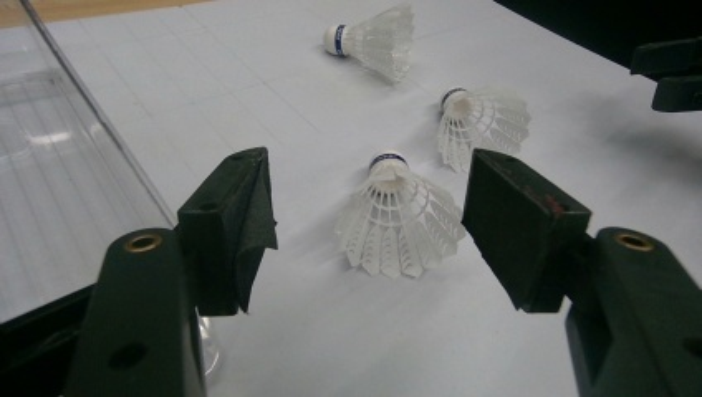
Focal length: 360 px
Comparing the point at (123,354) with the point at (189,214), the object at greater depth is the point at (189,214).
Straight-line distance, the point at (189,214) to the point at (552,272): 3.1 in.
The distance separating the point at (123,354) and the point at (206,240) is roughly 1.1 in.
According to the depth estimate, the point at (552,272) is 3.2 in from the camera.
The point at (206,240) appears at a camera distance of 3.0 in.
